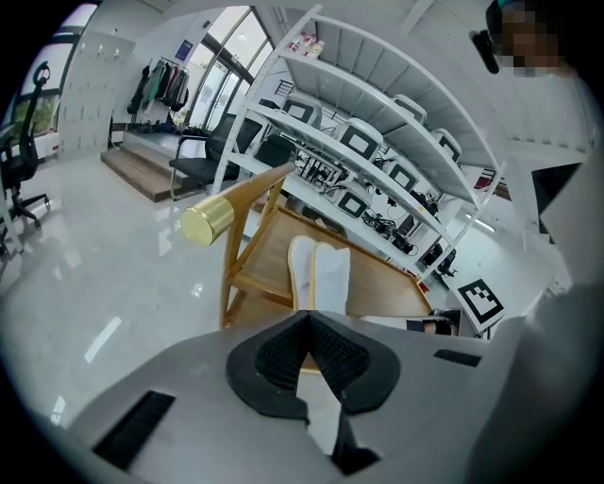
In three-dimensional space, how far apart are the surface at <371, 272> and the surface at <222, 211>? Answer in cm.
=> 43.8 centimetres
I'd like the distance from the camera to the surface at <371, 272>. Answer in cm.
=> 42.0 centimetres
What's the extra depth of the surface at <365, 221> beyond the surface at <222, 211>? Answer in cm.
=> 122.1 centimetres
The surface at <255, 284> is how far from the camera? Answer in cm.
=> 19.8 centimetres
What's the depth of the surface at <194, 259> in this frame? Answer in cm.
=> 87.6 centimetres
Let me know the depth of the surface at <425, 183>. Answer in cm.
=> 138.3 centimetres
